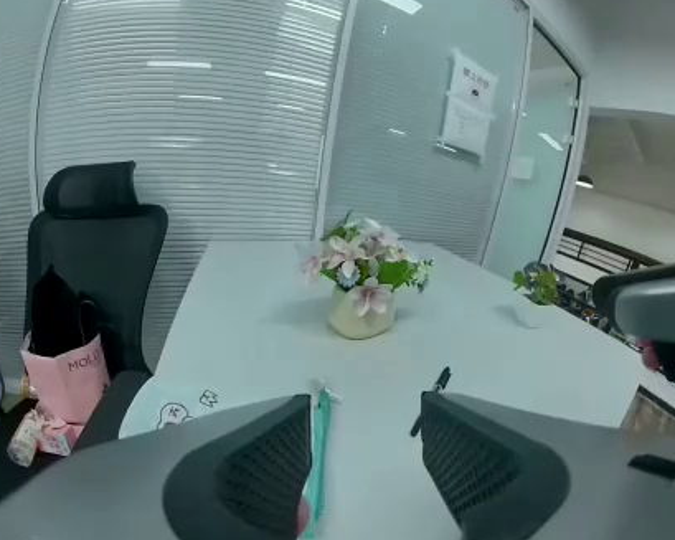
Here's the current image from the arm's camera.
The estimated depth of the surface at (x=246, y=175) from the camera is 84.7cm.
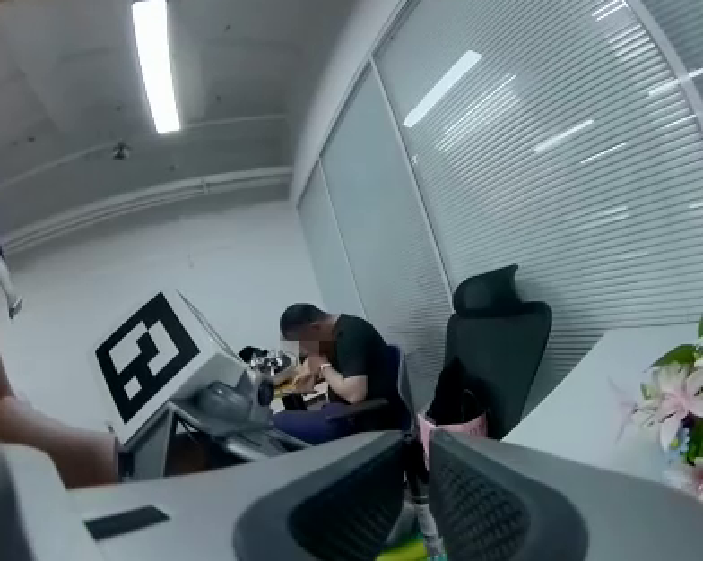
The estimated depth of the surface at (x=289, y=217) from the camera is 338.5cm.
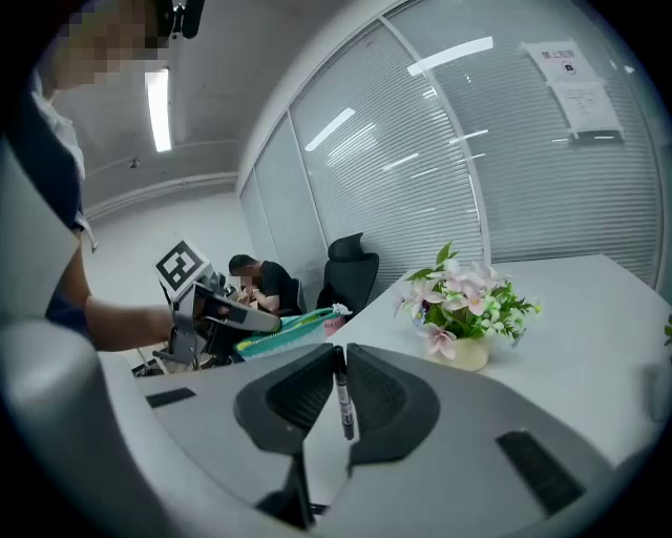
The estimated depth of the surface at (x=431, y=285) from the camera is 24.0cm.
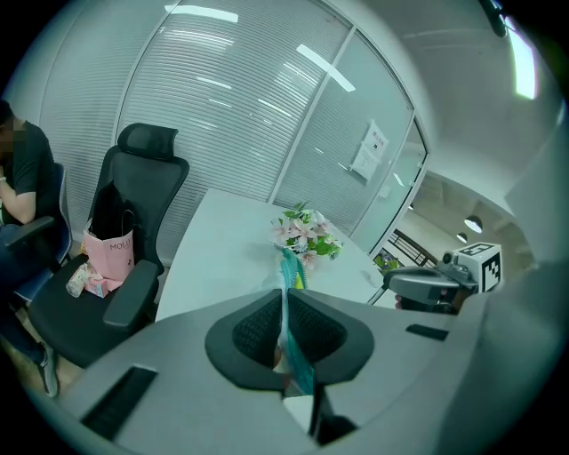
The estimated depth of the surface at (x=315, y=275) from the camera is 42.6cm.
